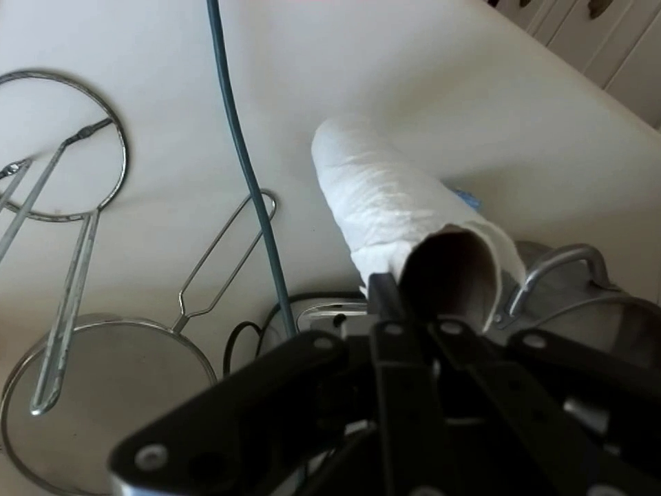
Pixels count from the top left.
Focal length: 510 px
Of the spot at pixel (304, 290) and the spot at pixel (27, 43), the camera is closer to the spot at pixel (27, 43).
The range from the camera to the spot at pixel (279, 156) is 46 centimeters.
The Euclidean distance from the spot at pixel (141, 355) to the spot at pixel (600, 132) measures 53 centimeters.
